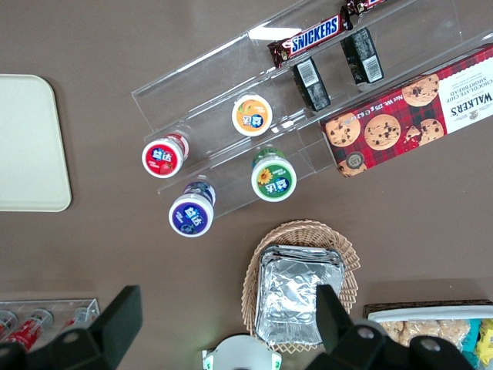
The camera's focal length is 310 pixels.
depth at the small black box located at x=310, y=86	0.406 m.
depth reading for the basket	0.613 m.
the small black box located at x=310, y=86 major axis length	0.066 m.
